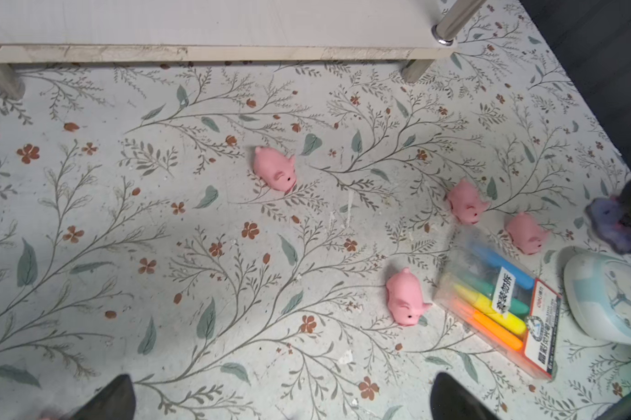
Input: right shift needed to reach the round pale-blue clock near (613, 299)? Reply YES or NO.
Output: YES
Input: What's the depth of the round pale-blue clock near (613, 299) in this frame (m)?
Output: 0.343 m
